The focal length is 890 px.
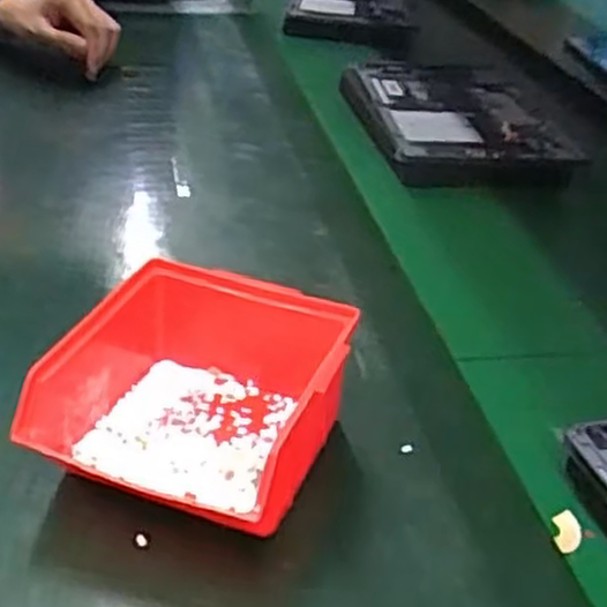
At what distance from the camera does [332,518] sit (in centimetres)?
41.4

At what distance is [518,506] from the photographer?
17.25 inches

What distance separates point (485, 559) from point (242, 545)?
110 mm

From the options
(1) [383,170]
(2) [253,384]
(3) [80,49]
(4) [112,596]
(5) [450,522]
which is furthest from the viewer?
(3) [80,49]

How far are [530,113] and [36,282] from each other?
0.524m

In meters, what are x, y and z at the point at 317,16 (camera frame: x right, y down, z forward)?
(0.019, -0.375, 1.160)

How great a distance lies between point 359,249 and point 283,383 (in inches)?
6.91

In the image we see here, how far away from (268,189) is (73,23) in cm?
31.0

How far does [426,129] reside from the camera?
32.03 inches

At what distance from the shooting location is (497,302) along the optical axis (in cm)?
62.3

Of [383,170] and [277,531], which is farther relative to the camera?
[383,170]

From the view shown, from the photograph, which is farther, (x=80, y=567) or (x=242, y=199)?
(x=242, y=199)

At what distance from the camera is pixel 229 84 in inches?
35.72

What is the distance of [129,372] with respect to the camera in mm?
490

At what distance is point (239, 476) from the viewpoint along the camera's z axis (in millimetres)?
418

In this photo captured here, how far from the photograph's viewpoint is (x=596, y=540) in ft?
1.398

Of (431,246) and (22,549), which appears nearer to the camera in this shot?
(22,549)

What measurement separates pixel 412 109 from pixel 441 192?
13.6 cm

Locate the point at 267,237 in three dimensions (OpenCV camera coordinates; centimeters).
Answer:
(-2.7, -4.9, 64.9)

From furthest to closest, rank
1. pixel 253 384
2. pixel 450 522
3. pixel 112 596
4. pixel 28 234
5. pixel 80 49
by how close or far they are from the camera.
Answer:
1. pixel 80 49
2. pixel 28 234
3. pixel 253 384
4. pixel 450 522
5. pixel 112 596

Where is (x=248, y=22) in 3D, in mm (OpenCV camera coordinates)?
(-68, -347, 1094)

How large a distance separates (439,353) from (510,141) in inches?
12.76

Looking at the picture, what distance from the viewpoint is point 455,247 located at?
0.688m
